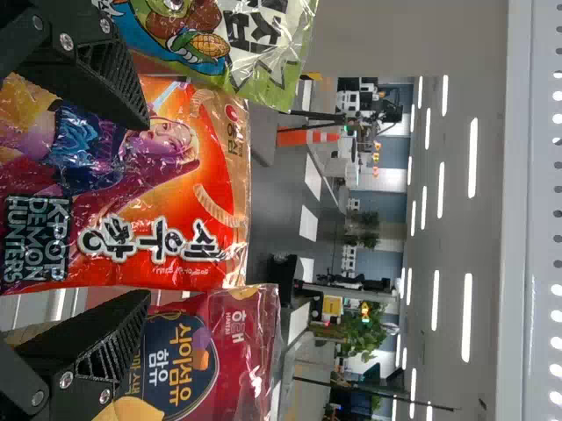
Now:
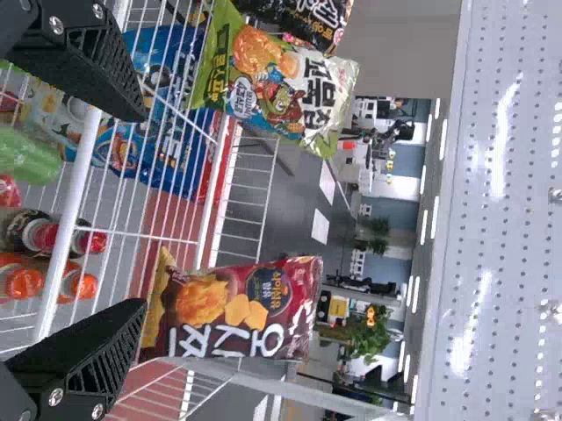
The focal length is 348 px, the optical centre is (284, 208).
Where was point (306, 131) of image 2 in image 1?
[234, 53]
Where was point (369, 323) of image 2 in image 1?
[364, 319]
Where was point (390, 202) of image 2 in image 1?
[378, 194]
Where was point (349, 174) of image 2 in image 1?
[335, 168]
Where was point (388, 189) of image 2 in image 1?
[375, 182]
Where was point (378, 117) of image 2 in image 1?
[361, 108]
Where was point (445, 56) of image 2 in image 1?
[433, 23]
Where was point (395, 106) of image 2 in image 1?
[378, 97]
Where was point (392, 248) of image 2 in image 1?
[382, 241]
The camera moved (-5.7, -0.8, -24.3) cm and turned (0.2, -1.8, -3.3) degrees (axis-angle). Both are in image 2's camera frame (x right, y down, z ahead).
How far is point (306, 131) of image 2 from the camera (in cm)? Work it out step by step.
Match in image 1: (234, 53)
Lens distortion: small
Corrected for the turn = (234, 53) rotated by (-0.2, 1.8, 3.3) degrees = (254, 53)
Parallax in y = 53 - 131 = -78 px
Pixels from centre = 53 - 208 = -155 px
Depth = (focal length × move down - pixels from centre × move ahead) / parallax = (348 × (-0.8) - (-155) × (-24.3)) / (-78) = (-278.4 - 3766.5) / (-78) = -4044.9 / (-78) = 51.9 cm
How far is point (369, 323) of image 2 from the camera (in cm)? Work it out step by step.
Match in image 1: (364, 319)
Lens distortion: small
Corrected for the turn = (364, 319) rotated by (-0.2, 1.8, 3.3) degrees = (369, 326)
Parallax in y = 326 - 323 = 3 px, too small to triangulate
Depth ≈ 643.0 cm
